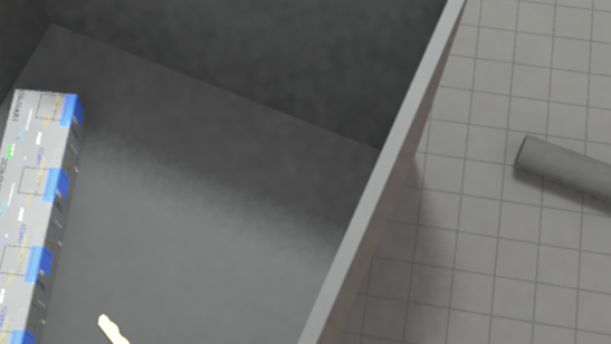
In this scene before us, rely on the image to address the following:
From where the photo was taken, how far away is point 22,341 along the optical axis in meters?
0.510

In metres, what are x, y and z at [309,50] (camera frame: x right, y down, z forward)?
(0.003, -0.074, 0.518)

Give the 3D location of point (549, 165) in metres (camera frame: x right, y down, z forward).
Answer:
(0.164, -0.004, 0.578)

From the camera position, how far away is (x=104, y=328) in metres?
0.547

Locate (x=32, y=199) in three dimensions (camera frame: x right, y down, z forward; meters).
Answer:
(-0.179, 0.018, 0.544)

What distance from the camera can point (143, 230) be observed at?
57.7 centimetres

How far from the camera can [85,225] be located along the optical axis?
578 millimetres

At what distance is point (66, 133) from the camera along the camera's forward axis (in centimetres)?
56.3

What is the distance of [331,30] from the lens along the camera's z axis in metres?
0.488

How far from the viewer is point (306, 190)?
590 millimetres

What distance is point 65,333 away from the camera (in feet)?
1.799

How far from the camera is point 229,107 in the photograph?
614 mm

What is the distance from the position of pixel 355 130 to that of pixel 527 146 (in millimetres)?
116
